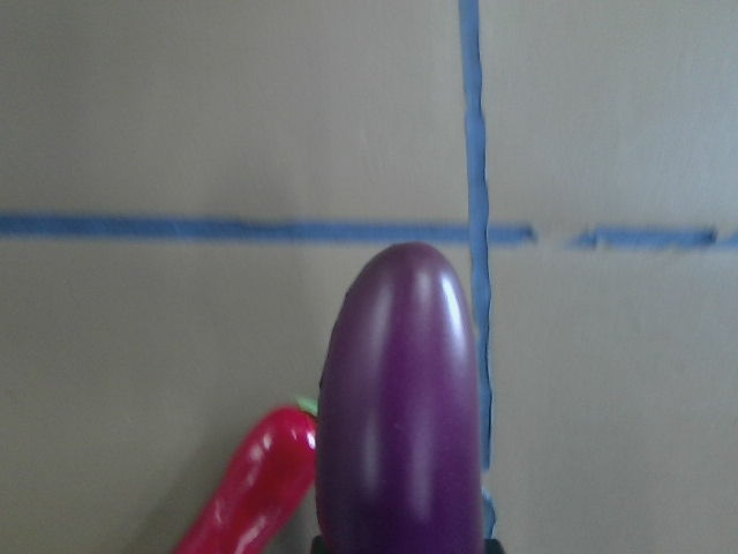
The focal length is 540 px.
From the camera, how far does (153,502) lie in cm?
21.9

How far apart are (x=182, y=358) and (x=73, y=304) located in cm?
5.0

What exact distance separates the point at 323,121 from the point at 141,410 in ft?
0.484

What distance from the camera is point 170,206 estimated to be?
9.09 inches

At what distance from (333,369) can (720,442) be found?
9.16 inches

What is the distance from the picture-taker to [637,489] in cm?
25.3

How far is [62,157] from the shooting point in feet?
0.741

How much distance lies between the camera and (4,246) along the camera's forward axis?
21.9cm

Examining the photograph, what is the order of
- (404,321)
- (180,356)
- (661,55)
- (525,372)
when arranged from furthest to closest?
(661,55), (525,372), (180,356), (404,321)

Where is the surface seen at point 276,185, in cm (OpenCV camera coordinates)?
(-4.2, -4.2, 23.9)

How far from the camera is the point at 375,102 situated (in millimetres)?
250

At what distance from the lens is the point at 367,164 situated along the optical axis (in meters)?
0.247

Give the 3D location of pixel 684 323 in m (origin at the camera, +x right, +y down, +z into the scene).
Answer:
(0.156, 0.022, 0.265)

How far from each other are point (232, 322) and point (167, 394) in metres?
0.039

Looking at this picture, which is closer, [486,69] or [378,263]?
[378,263]

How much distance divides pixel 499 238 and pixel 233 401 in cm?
14.1

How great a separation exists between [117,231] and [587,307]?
0.216 meters

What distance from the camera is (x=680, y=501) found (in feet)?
0.839

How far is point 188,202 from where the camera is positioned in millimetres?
232

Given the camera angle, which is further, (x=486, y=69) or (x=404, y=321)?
(x=486, y=69)

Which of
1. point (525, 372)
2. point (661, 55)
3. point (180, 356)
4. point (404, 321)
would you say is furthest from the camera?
point (661, 55)

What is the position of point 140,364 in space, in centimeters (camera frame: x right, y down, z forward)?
(-9.5, 3.5, 22.3)
